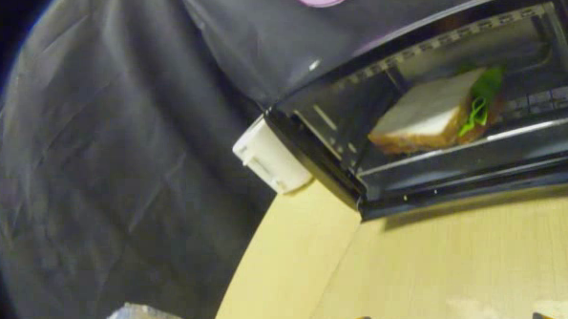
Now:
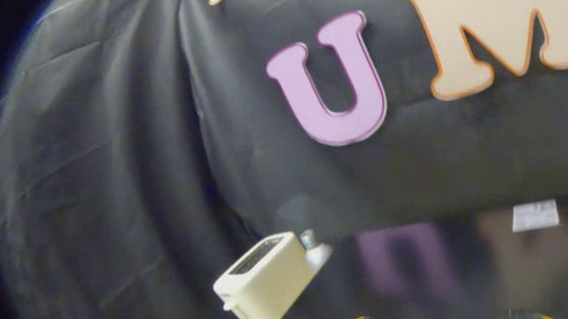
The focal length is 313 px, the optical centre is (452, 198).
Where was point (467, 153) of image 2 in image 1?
out of view
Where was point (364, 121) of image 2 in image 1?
out of view
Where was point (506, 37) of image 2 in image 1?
out of view
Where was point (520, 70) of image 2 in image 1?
out of view
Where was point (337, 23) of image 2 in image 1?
out of view
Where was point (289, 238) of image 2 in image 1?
hidden
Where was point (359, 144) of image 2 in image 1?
out of view
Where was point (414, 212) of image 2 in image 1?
hidden
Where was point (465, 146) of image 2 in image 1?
out of view
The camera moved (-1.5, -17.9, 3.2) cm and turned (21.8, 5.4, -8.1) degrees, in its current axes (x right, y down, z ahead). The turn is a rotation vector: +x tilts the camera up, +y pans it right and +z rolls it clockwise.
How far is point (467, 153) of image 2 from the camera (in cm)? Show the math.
Same point in image 1: out of view, so can't triangulate
Depth by eye ≈ 61.6 cm
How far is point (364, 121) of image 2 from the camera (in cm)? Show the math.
Same point in image 1: out of view, so can't triangulate
Depth by eye ≈ 62.0 cm
